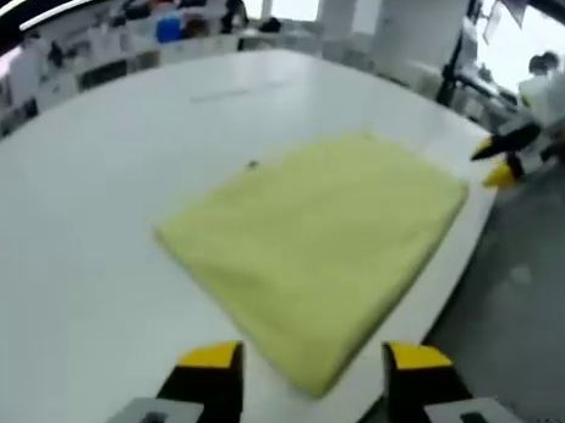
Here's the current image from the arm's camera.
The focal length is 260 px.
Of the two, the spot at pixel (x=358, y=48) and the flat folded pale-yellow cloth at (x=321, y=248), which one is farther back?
the spot at pixel (x=358, y=48)
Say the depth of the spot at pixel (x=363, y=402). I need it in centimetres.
about 13.7 centimetres
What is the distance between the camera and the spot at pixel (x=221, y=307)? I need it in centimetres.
about 19.1 centimetres
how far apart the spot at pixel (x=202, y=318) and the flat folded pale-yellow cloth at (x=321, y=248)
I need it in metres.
about 0.119 metres
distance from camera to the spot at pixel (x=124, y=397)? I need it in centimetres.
about 12.5 centimetres
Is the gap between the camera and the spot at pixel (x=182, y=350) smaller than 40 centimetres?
yes
